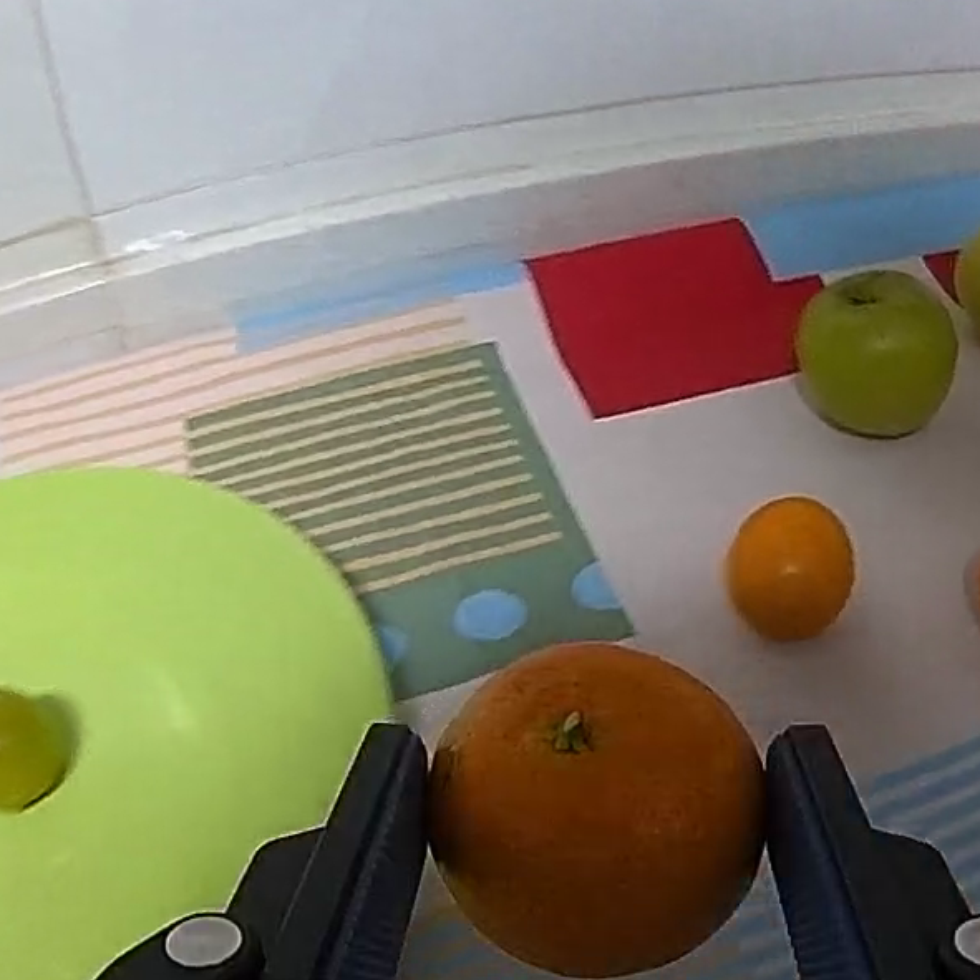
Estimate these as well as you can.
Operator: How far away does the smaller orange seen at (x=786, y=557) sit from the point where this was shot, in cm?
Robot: 23.6
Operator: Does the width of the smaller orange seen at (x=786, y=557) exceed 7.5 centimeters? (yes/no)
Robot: No.
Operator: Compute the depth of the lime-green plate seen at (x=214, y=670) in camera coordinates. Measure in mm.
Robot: 232
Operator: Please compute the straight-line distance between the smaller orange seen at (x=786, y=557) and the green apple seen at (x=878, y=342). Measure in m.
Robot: 0.082
